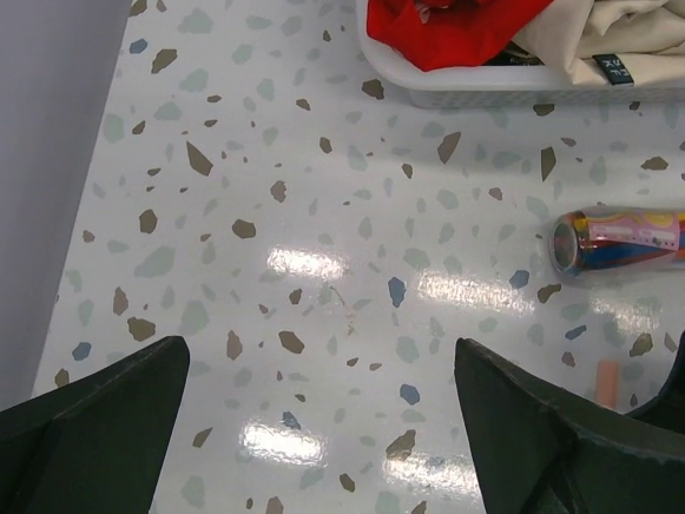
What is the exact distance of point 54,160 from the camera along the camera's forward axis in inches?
13.92

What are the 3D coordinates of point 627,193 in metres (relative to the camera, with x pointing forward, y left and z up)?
(0.336, -0.211, 0.047)

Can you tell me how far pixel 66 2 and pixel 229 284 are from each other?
25.1 cm

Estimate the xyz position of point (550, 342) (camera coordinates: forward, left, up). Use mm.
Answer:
(323, -148, -61)

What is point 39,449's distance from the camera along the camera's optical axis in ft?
0.242

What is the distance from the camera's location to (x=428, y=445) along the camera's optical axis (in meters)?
0.317

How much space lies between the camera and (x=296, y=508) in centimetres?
31.5

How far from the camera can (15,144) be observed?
327 millimetres

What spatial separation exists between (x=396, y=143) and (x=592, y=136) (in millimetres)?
147

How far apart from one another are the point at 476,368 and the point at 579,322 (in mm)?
242

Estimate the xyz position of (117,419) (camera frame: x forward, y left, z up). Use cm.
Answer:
(9.9, 4.9, -3.6)

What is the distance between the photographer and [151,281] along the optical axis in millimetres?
348

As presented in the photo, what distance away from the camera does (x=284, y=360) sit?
332 millimetres

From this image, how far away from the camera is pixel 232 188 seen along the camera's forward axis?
0.355 m

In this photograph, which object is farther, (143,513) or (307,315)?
(307,315)

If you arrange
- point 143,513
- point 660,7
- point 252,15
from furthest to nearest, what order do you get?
1. point 252,15
2. point 660,7
3. point 143,513

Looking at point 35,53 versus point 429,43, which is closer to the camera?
point 429,43

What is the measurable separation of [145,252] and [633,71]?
13.10 inches

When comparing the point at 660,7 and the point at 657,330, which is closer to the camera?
the point at 660,7

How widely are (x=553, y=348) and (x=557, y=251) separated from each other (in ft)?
0.225

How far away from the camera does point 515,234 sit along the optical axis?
33.7cm

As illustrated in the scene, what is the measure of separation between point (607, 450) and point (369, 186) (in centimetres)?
29.7

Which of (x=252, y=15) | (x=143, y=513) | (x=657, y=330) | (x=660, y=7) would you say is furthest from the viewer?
(x=252, y=15)
